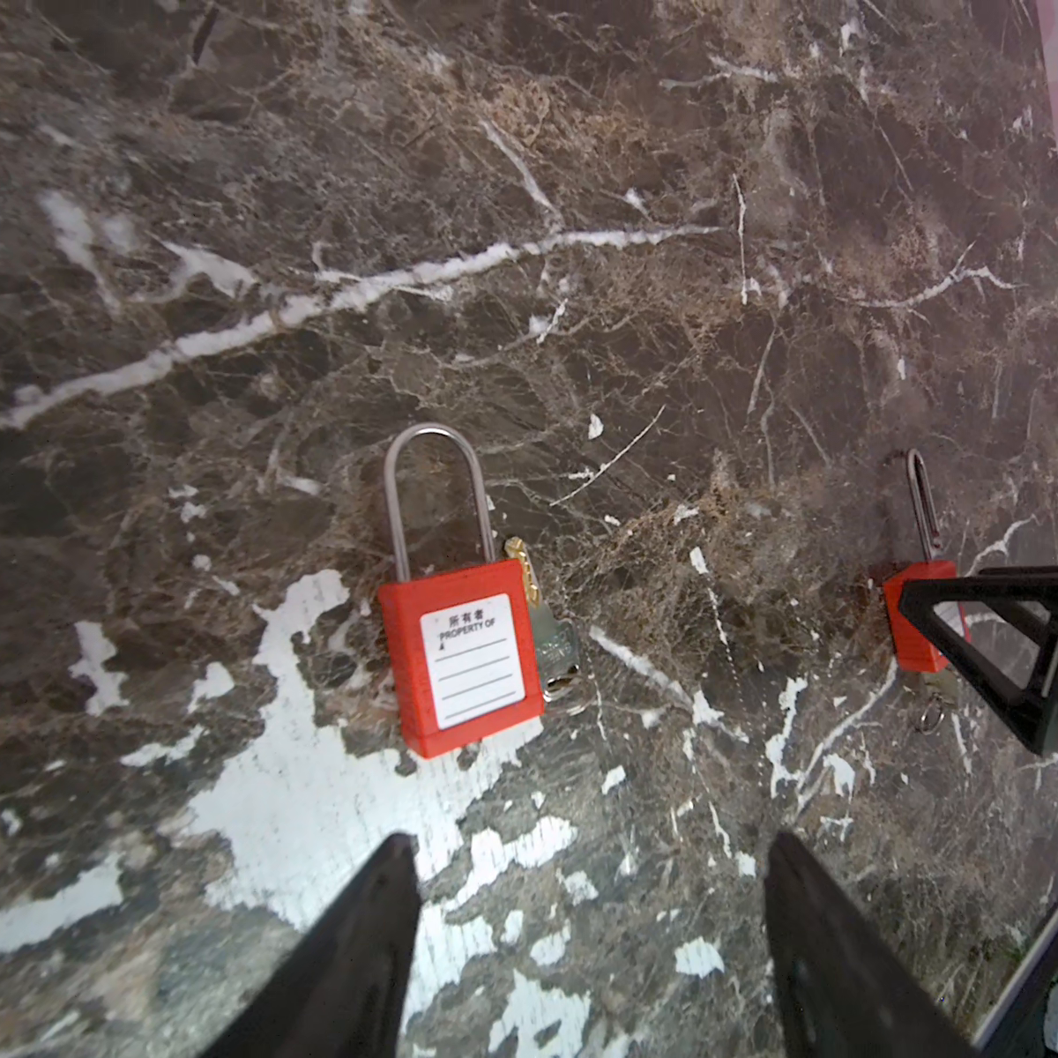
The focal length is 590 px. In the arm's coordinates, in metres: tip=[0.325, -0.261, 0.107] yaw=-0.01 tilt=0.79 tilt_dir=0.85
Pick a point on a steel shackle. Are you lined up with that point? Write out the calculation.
Steel shackle: at (424, 428)
Spot straight below the gripper: (414, 757)
Error right in the picture ≈ 0.001 m
Error up in the picture ≈ 0.087 m
Picture right, in the arm's axes = (cos(yaw), sin(yaw)) = (cos(-0.01), sin(-0.01)) = (1.000, -0.010)
Picture up, in the arm's axes = (-sin(yaw), cos(yaw)) = (0.010, 1.000)
Move = error right × picture right + error up × picture up = 0.001 × (1.000, -0.010) + 0.087 × (0.010, 1.000) = (0.002, 0.087) m
Target = tip + move = (0.325, -0.261) + (0.002, 0.087) = (0.327, -0.174) m
Distance to move = √(0.002² + 0.087²) = 0.087 m
Lined up (within 0.02 m)? 0.087 ≥ 0.02, so no
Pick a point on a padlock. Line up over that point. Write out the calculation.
Padlock: at (459, 626)
Spot straight below the gripper: (414, 757)
Error right in the picture ≈ 0.010 m
Error up in the picture ≈ 0.033 m
Picture right, in the arm's axes = (cos(yaw), sin(yaw)) = (cos(-0.01), sin(-0.01)) = (1.000, -0.010)
Picture up, in the arm's axes = (-sin(yaw), cos(yaw)) = (0.010, 1.000)
Move = error right × picture right + error up × picture up = 0.010 × (1.000, -0.010) + 0.033 × (0.010, 1.000) = (0.010, 0.033) m
Target = tip + move = (0.325, -0.261) + (0.010, 0.033) = (0.335, -0.228) m
Distance to move = √(0.010² + 0.033²) = 0.034 m
Lined up to begin with (within 0.02 m)? 0.034 ≥ 0.02, so no
